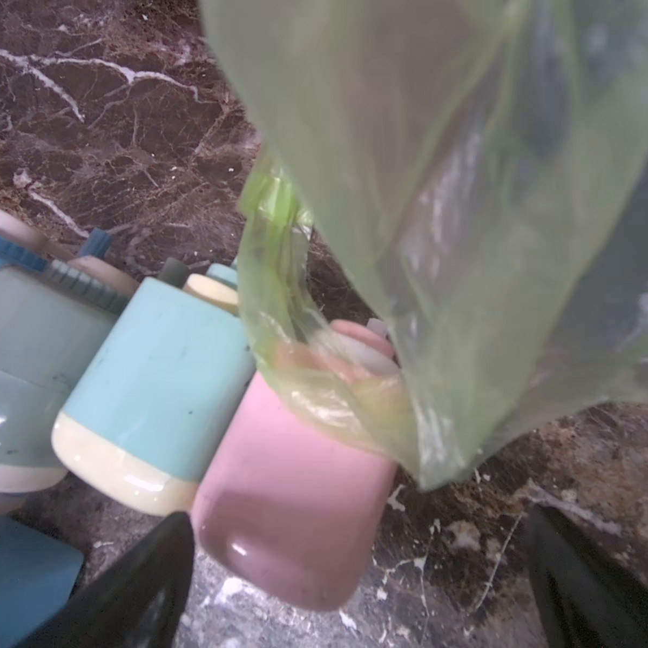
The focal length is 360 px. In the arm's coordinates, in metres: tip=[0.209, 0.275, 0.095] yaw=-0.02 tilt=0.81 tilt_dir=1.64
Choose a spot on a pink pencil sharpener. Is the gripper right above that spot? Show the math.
Pink pencil sharpener: pixel (289, 493)
Going straight down, the gripper lands at: (367, 524)
Gap right in the image ≈ -0.022 m
Gap up in the image ≈ 0.008 m
Image right, in the arm's axes = (cos(yaw), sin(yaw)) = (cos(-0.02), sin(-0.02)) = (1.000, -0.020)
Image up, in the arm's axes = (-sin(yaw), cos(yaw)) = (0.020, 1.000)
Move = gap right × image right + gap up × image up = -0.022 × (1.000, -0.020) + 0.008 × (0.020, 1.000) = (-0.022, 0.008) m
Target = tip + move = (0.209, 0.275) + (-0.022, 0.008) = (0.187, 0.283) m
Distance to move = √((-0.022)² + 0.008²) = 0.023 m
Lined up (within 0.02 m)? 0.023 ≥ 0.02, so no
